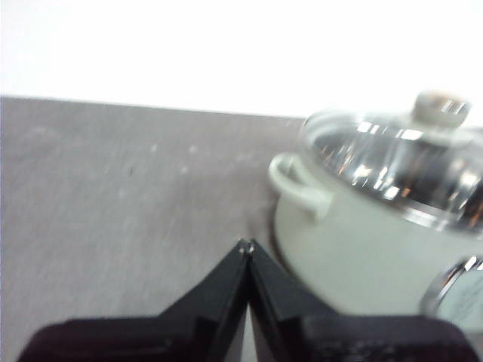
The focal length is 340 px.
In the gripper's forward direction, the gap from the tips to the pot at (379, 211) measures 11.3 cm.
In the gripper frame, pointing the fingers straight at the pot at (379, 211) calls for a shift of 9.7 cm right and 3.7 cm down.
